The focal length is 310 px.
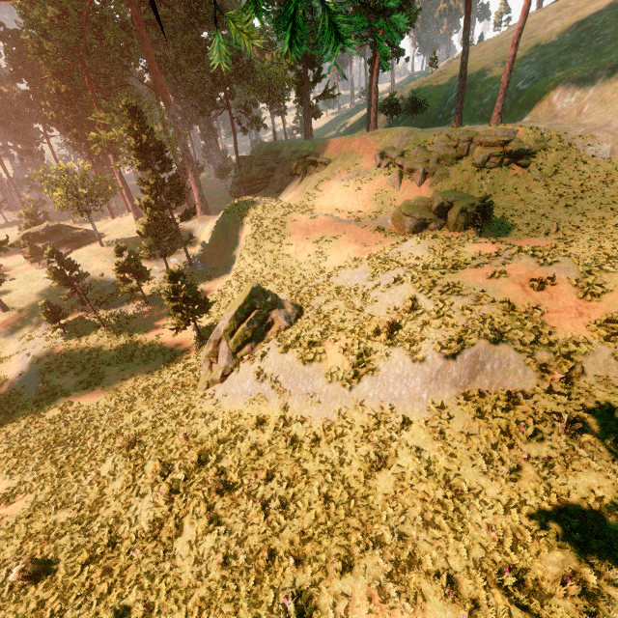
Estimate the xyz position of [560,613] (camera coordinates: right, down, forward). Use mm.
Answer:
(4713, 5708, 5789)

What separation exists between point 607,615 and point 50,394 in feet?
89.3

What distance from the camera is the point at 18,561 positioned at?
10.5 metres

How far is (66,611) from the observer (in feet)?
28.9

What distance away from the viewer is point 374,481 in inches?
363

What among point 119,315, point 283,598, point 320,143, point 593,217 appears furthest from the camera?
point 320,143

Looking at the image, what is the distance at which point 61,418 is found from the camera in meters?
18.1

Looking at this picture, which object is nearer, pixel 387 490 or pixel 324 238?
pixel 387 490

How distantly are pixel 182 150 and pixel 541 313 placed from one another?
44021 millimetres

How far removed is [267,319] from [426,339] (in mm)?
8100

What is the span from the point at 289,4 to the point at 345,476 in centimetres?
1063

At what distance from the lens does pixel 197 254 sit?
38.1 m

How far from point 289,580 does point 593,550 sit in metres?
6.60

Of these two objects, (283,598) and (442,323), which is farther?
(442,323)

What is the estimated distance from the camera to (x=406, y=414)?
10.5 meters

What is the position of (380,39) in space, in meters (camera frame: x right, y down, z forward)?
(0.61, -2.29, 2.62)

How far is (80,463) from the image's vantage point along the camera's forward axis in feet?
46.4

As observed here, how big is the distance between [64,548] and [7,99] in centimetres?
7583

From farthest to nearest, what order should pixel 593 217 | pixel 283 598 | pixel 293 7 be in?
pixel 593 217 > pixel 283 598 > pixel 293 7

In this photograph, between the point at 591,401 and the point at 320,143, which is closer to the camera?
the point at 591,401

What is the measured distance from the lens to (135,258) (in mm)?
27172

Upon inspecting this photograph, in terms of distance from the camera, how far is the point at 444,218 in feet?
96.7

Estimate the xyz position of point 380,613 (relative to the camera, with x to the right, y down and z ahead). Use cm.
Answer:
(151, 639, 648)
